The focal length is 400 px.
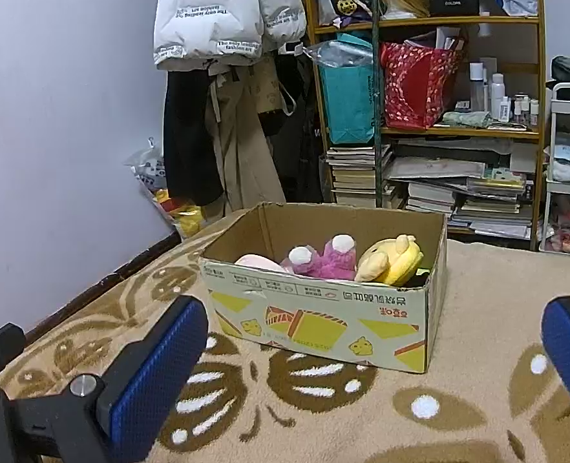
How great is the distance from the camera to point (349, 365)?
0.403 metres

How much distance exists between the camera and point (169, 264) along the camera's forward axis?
2.256ft

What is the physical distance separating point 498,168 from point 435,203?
0.747 ft

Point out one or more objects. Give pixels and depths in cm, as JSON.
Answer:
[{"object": "yellow plush", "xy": [393, 263], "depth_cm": 33.9}, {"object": "pink plush", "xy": [326, 263], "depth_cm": 36.8}, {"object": "cluttered wooden shelf", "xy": [496, 132], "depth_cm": 96.7}]

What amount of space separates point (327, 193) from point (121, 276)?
0.834 m

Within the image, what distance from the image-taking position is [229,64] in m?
1.107

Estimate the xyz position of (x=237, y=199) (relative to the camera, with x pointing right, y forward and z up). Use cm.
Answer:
(-16.7, 138.7, 10.9)

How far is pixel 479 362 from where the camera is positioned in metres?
0.359

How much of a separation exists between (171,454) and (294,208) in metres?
0.329

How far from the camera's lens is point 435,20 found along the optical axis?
0.909m

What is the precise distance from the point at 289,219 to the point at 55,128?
103.6 cm

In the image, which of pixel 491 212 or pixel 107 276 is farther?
pixel 107 276

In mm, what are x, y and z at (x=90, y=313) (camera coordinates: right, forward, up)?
(-314, 575, -135)

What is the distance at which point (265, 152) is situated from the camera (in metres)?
1.300

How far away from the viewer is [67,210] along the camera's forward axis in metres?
1.222

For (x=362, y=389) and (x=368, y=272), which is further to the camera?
(x=362, y=389)

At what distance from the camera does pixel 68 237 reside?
48.71 inches

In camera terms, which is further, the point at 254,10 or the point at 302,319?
the point at 254,10
